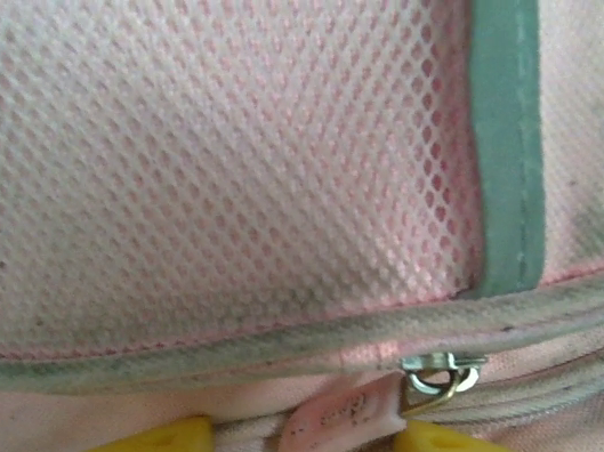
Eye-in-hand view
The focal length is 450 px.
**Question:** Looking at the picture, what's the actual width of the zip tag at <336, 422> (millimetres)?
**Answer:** 10 mm.

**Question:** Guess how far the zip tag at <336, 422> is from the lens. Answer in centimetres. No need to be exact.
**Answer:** 8 cm.

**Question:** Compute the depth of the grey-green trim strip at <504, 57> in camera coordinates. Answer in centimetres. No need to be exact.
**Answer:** 6 cm.

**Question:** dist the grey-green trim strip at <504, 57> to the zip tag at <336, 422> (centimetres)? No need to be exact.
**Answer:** 6 cm.

